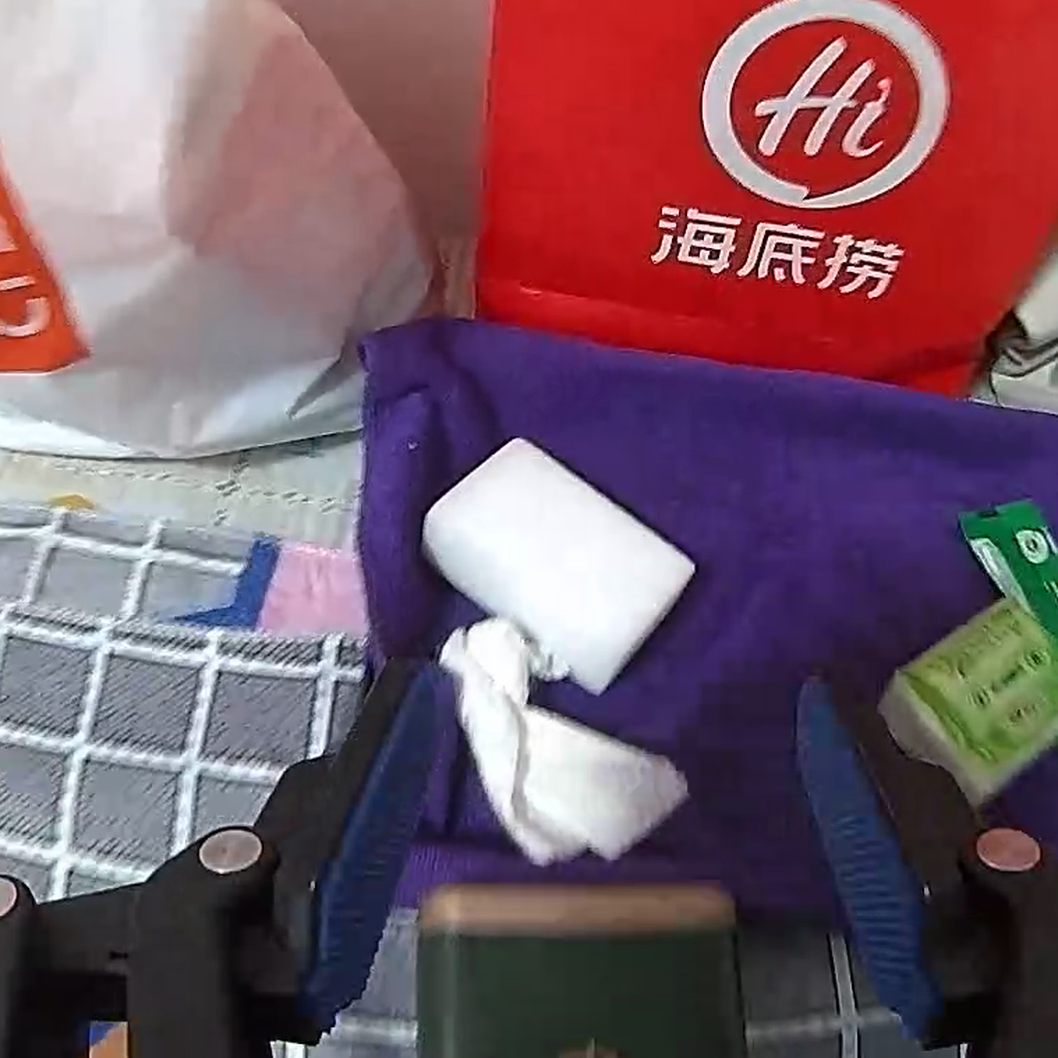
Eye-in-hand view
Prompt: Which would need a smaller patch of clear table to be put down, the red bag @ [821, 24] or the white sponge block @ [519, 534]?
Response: The white sponge block

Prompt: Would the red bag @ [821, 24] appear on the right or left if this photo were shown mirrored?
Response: Left

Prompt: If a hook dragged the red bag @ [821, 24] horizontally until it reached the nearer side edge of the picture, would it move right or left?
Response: Right

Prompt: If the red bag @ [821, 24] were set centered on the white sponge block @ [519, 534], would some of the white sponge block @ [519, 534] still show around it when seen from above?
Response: No

